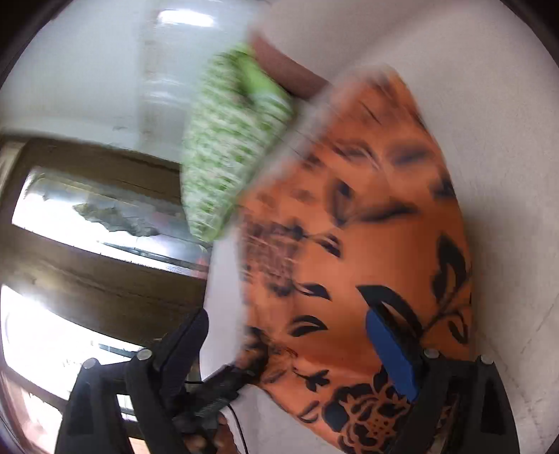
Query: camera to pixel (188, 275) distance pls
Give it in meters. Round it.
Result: 1.06 m.
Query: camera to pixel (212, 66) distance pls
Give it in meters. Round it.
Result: 0.49 m.
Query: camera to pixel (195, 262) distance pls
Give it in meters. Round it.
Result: 1.09 m.
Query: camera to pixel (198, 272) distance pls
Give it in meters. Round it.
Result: 1.08 m.
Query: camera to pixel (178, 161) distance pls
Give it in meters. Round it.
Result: 1.13 m.
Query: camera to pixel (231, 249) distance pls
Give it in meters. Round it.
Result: 0.58 m.
